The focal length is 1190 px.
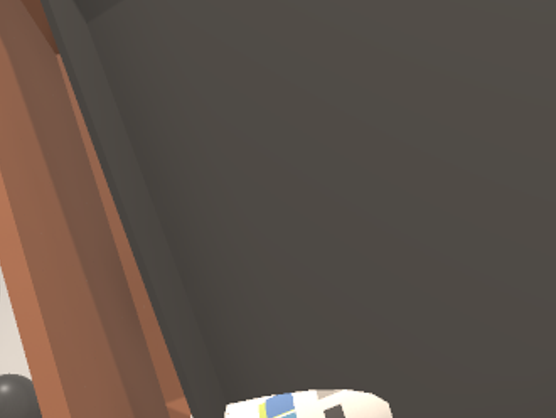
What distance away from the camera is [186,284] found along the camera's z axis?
0.500 m

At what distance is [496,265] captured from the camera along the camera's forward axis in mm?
429

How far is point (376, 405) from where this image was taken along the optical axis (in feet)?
1.496

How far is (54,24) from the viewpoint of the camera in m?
0.502

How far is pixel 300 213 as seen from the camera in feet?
1.541

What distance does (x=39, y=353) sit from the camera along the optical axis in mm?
406

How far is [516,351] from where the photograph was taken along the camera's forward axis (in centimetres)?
42.7

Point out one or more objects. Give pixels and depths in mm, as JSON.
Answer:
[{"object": "ball", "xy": [7, 412], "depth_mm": 590}]
